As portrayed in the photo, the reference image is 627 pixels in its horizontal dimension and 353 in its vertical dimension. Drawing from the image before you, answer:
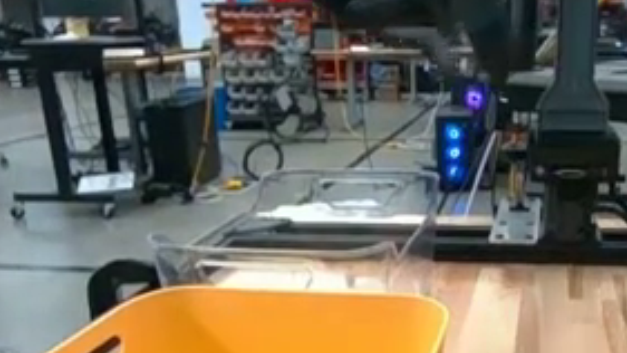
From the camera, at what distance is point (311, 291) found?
1.553ft

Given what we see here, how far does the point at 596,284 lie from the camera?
64.1cm

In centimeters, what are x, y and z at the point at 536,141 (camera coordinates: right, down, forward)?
(22.4, -3.6, 70.9)

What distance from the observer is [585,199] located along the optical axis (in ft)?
2.304

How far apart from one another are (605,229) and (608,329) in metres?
0.208

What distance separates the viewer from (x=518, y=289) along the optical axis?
2.118 ft

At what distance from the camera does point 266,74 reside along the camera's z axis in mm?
4822

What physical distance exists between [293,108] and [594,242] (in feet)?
13.707

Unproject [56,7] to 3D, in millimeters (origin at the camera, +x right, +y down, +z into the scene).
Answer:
(-1225, -811, 4013)

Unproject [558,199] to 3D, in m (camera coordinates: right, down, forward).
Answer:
(0.250, 0.022, 0.711)

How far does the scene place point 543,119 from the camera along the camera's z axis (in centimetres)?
70.0

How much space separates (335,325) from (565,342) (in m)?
0.194

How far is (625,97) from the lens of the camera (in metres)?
1.117

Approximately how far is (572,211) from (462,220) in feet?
0.434

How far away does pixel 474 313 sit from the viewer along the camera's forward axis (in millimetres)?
604

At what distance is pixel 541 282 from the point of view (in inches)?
25.97
